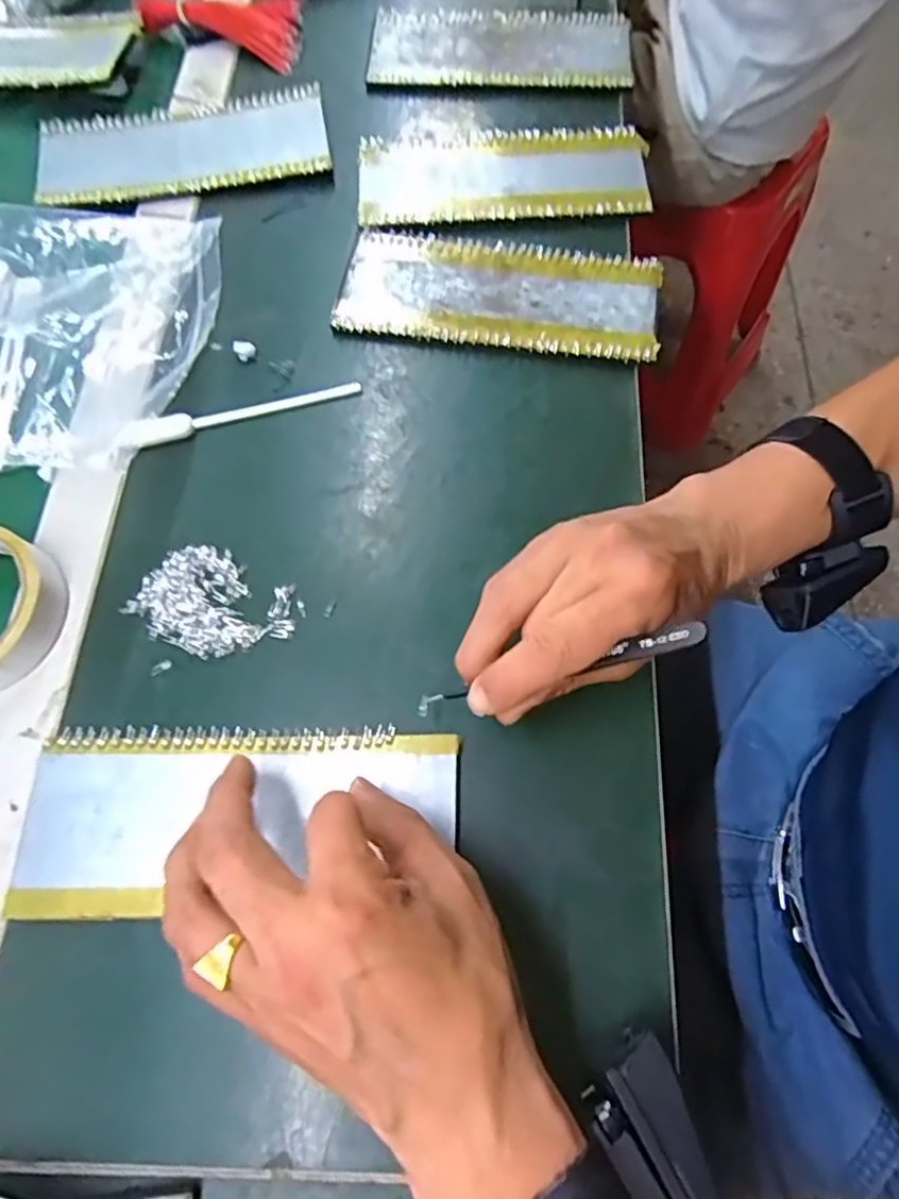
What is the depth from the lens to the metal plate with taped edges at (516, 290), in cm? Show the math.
Opposite edges: (344, 277), (656, 313)
Actual span across the line of sight ≈ 20.2 cm
Span in pixels = √((656 − 344)² + (313 − 277)²) = 314 px
Focal length ≈ 640 px
Distance = focal length × actual span / span in pixels = 640 × 20.2 / 314 = 41.2 cm
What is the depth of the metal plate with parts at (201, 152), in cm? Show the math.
Opposite edges: (36, 171), (326, 128)
Actual span across the line of sight ≈ 20.7 cm
Span in pixels = √((326 − 36)² + (171 − 128)²) = 293 px
Distance = focal length × actual span / span in pixels = 640 × 20.7 / 293 = 45.2 cm
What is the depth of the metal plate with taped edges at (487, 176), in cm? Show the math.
Opposite edges: (358, 184), (645, 166)
Actual span across the line of sight ≈ 20.1 cm
Span in pixels = √((645 − 358)² + (184 − 166)²) = 288 px
Distance = focal length × actual span / span in pixels = 640 × 20.1 / 288 = 44.7 cm
